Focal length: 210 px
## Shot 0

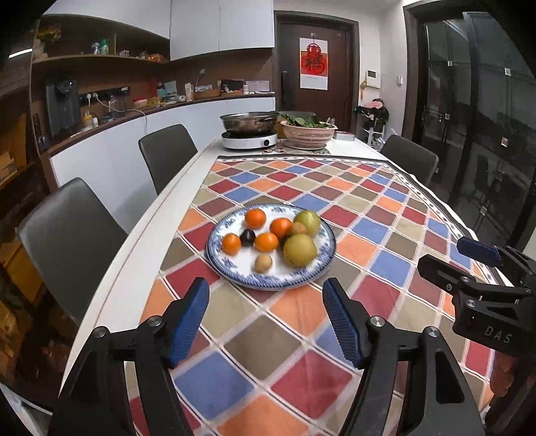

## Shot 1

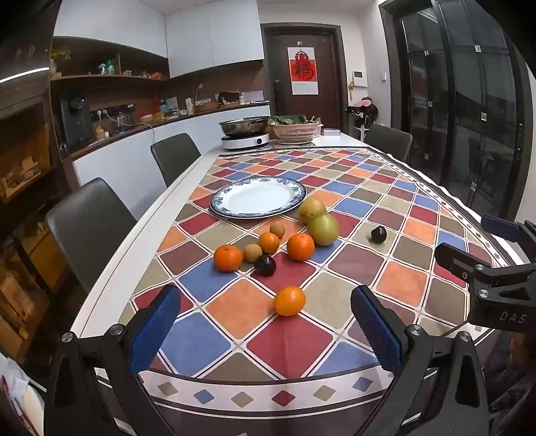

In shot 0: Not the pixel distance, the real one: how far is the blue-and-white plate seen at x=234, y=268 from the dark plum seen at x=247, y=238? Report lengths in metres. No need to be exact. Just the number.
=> 0.06
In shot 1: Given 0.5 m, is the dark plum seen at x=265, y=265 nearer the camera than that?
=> yes
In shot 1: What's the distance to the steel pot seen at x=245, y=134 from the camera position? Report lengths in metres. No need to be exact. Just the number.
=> 0.94
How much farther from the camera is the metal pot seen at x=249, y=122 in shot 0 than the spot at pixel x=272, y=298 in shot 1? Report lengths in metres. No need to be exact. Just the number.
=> 0.50
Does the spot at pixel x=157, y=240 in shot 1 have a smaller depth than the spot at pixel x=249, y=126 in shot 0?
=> yes
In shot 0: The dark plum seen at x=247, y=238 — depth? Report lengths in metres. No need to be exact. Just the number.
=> 0.34
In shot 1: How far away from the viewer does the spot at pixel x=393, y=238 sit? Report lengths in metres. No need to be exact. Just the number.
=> 0.31
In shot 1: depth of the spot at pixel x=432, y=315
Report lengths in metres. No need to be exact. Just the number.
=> 0.18
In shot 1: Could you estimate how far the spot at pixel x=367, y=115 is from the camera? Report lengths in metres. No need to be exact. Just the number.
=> 1.84
